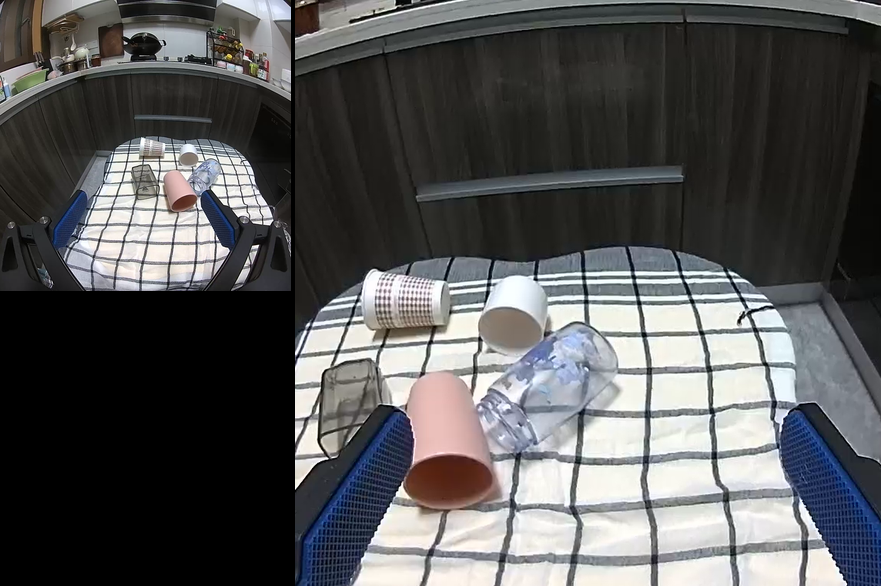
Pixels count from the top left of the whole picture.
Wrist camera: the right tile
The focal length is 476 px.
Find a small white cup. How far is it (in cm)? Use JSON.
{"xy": [513, 313], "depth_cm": 46.4}
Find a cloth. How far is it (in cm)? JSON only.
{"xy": [590, 557], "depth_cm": 31.2}
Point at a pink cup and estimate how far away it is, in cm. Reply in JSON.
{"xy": [444, 446], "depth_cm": 32.3}
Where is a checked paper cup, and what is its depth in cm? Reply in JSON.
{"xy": [404, 299], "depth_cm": 50.5}
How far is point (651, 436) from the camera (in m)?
0.404
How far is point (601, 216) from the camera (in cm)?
105.0
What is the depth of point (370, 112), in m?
0.881
